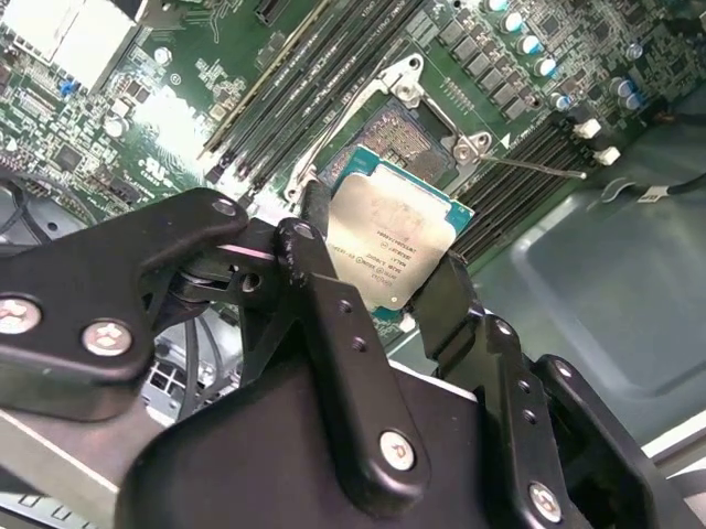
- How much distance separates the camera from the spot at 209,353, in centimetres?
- 32.5 cm
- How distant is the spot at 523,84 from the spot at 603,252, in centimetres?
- 9.8 cm
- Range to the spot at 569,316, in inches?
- 8.3 in
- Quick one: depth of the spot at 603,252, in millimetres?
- 222 mm
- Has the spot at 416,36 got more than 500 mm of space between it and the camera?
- nope
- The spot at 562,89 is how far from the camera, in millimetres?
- 230 mm
